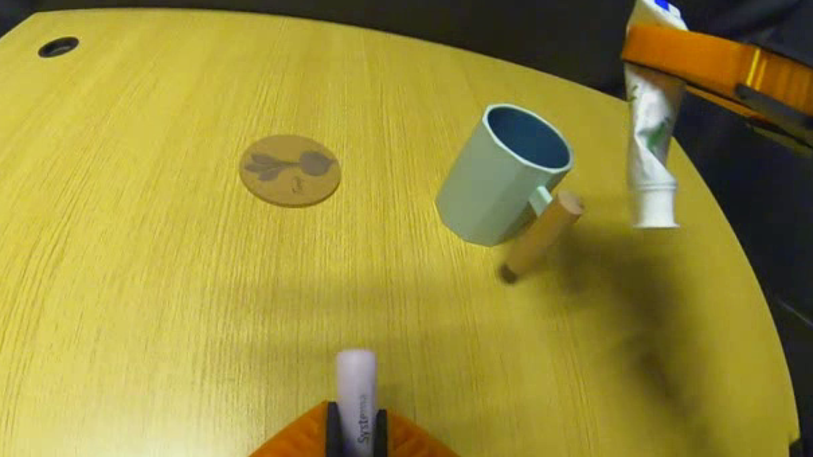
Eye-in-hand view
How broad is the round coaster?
roughly 8.4 cm
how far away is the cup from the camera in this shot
roughly 28.4 cm
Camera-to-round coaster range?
roughly 34.9 cm
